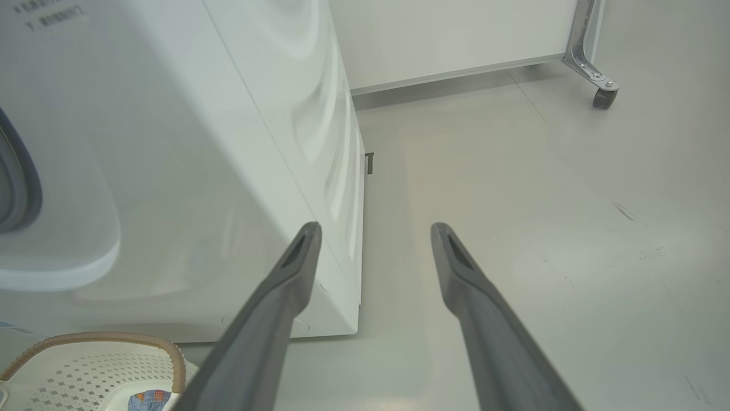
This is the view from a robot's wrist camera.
How far into the scene is the machine at column 199, row 142, counting from the camera?
(A) 3.5in
(B) 5.7in
B
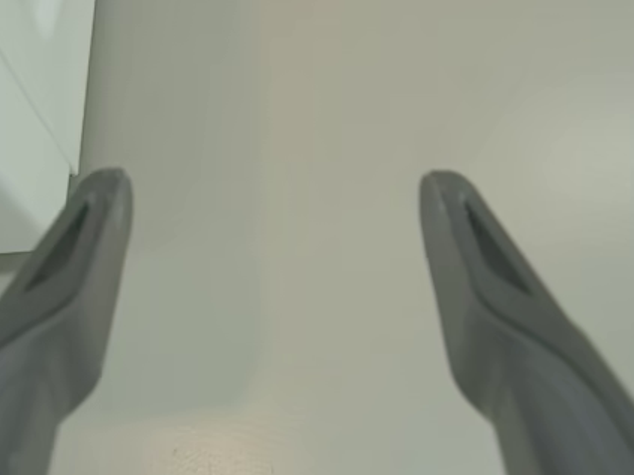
How far into the scene is the point at column 406, row 426, counting from the camera?
(A) 12.7in
(B) 1.7in
(C) 3.3in
(D) 6.5in
A
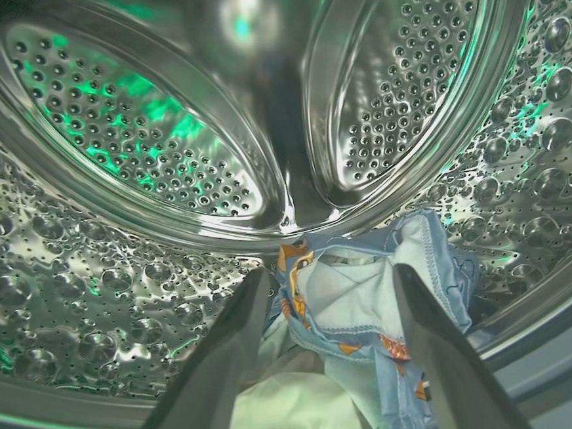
How far into the scene is the drum at column 101, row 269, counting from the camera?
(A) 4.6in
(B) 12.6in
(C) 7.6in
(D) 20.9in
B
